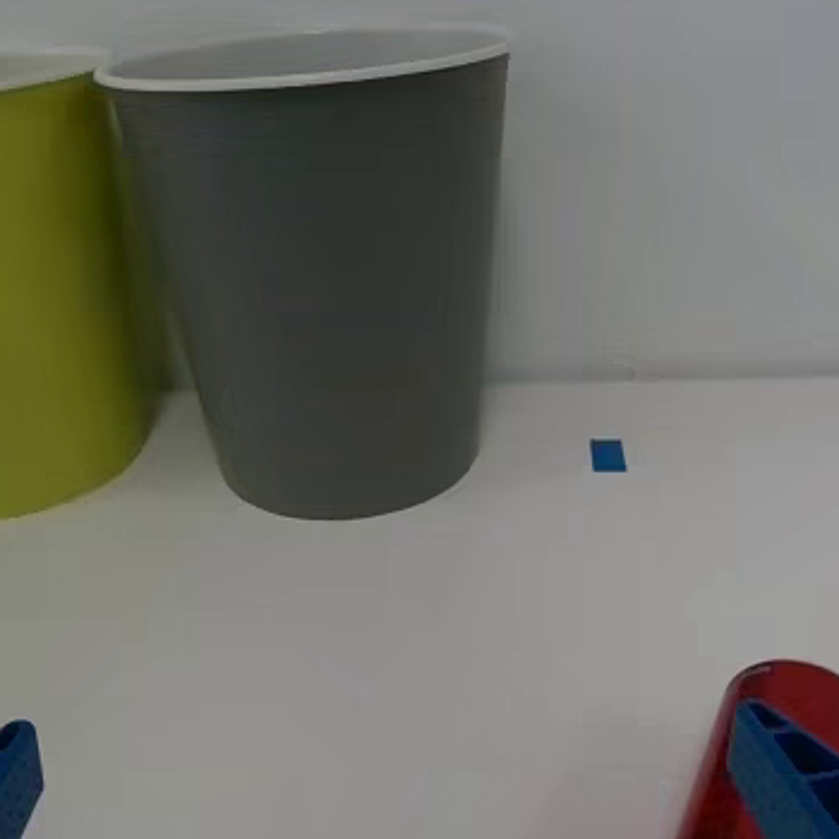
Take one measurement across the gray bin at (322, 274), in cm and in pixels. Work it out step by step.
Physical span ≈ 28.3 cm
Edges: (304, 34), (304, 518)
Span in the image = 518 - 34 = 484 px
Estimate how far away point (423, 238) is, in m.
0.436
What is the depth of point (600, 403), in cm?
61.6
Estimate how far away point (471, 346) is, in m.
0.506
